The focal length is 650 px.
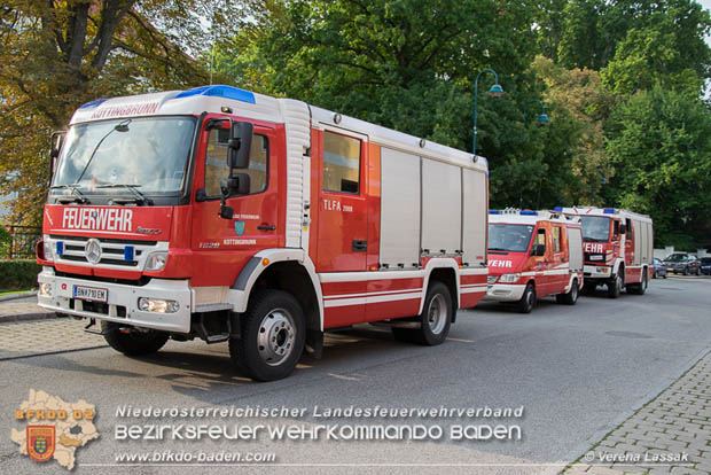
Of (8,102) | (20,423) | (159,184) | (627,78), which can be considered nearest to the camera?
(20,423)

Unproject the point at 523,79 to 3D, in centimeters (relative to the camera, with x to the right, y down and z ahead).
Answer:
(693, -651, 2670)

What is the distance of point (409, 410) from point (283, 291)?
1.93 meters

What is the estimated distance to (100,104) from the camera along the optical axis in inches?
286

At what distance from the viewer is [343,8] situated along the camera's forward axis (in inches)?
1024

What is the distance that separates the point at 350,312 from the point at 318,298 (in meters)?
0.76

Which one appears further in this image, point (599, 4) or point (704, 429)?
point (599, 4)

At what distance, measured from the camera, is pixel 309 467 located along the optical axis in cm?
462

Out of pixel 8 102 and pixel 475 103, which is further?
pixel 475 103

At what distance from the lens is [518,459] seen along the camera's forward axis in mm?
5004

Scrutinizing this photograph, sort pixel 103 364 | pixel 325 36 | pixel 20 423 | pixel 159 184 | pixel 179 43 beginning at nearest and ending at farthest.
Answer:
pixel 20 423, pixel 159 184, pixel 103 364, pixel 179 43, pixel 325 36

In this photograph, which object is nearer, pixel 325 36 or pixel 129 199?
pixel 129 199

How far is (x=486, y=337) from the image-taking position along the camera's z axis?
11.2 metres

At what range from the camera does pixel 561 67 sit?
49.6 m

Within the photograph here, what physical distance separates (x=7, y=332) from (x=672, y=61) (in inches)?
2344

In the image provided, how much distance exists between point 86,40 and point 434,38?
13.1 m

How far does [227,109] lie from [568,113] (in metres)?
27.3

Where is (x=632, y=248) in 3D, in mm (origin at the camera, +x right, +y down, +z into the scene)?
(9994, 393, 23344)

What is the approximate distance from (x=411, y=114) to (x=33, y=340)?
1760cm

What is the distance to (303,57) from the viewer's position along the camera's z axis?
26406mm

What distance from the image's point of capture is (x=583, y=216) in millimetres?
22406

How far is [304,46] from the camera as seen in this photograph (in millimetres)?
26406

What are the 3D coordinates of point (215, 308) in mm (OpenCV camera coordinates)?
(-1380, 693, 6355)
